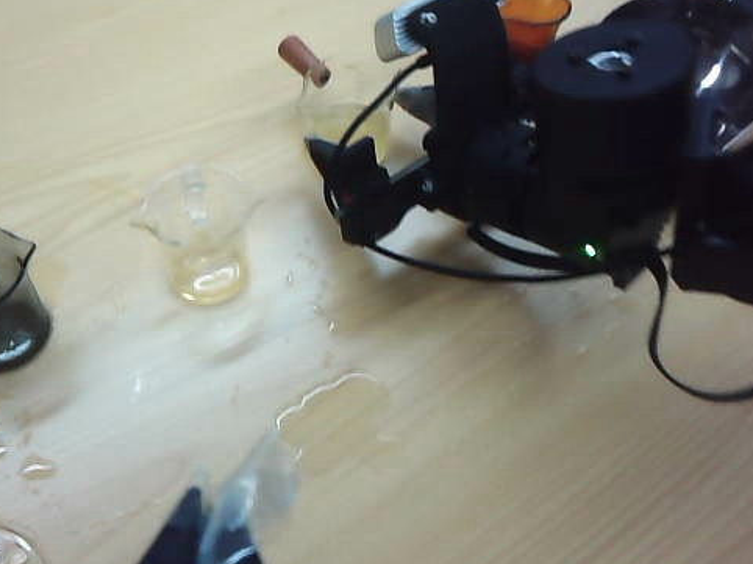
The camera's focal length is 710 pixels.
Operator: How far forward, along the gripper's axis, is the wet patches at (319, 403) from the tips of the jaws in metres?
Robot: About 0.219 metres.
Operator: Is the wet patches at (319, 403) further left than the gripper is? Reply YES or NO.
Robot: NO.
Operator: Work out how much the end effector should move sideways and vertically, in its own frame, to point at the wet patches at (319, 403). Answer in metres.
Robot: Right 0.029 metres and down 0.180 metres.
